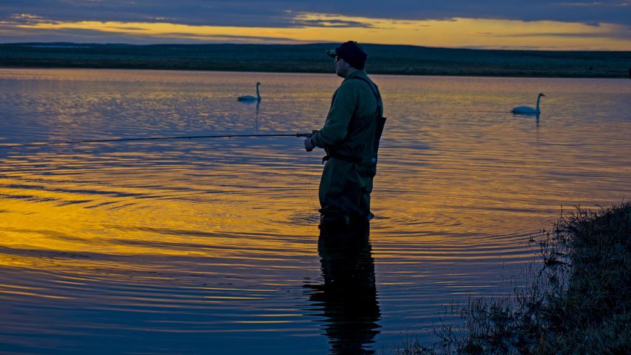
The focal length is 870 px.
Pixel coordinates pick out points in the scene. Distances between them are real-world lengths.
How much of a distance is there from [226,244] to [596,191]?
569 centimetres

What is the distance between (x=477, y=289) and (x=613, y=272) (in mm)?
939

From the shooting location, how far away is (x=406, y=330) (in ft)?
17.0

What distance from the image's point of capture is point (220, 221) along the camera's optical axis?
27.8ft

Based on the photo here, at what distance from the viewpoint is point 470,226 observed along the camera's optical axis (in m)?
8.59

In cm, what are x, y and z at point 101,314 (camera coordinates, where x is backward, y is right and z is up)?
(-534, -132, -84)

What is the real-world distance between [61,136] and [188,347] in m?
13.1

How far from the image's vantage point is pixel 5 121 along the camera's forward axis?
781 inches

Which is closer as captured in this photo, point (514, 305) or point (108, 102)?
point (514, 305)

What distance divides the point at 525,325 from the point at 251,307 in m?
1.72

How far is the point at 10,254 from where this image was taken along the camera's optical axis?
22.6 ft

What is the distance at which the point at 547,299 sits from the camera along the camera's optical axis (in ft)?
18.9

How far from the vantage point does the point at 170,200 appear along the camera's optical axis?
960 cm

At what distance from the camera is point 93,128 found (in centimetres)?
1934

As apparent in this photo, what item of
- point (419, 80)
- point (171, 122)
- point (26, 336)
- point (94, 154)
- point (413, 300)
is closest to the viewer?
point (26, 336)

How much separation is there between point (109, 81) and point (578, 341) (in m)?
46.1

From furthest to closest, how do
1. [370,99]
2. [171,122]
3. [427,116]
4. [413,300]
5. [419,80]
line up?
1. [419,80]
2. [427,116]
3. [171,122]
4. [370,99]
5. [413,300]

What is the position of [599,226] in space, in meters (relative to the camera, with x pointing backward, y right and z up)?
(-7.72, 2.53, -0.44)

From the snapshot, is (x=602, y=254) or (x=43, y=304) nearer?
(x=43, y=304)

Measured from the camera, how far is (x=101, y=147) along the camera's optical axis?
14984 millimetres

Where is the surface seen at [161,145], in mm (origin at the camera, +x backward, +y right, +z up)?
(-15844, -2811, 586)

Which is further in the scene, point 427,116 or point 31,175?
point 427,116

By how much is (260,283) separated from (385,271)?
1045mm
